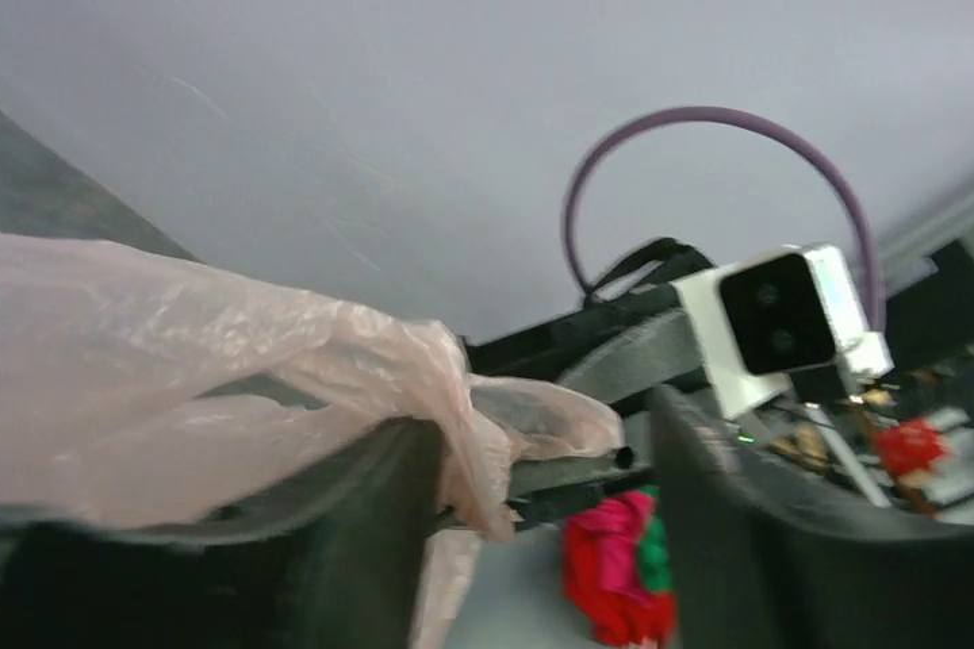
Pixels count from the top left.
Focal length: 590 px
The straight-line distance between the gripper tips and the trash bag at (114, 330) is 0.099 m.
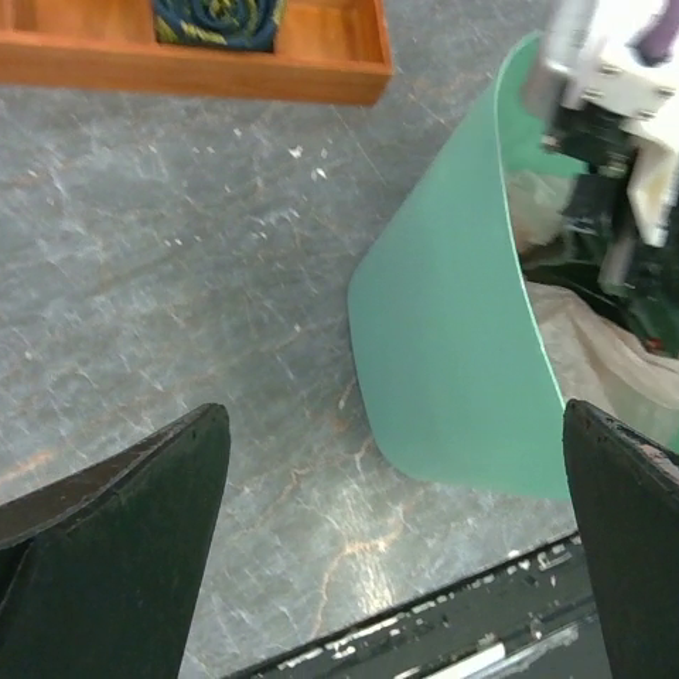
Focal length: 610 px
The straight-line distance between the gripper tips and the trash bin at (456, 378) is 0.142 m.
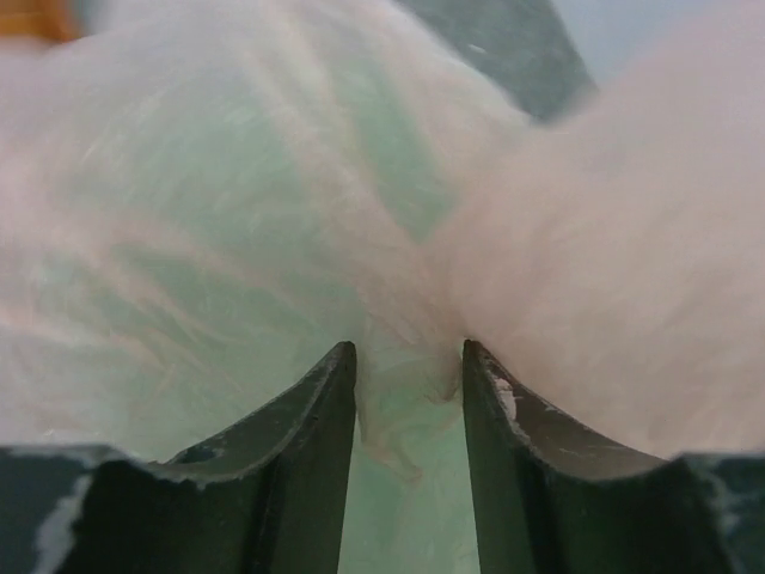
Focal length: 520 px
The straight-line distance between the gripper tips and the trash bag at (183, 176) is 0.115 m.
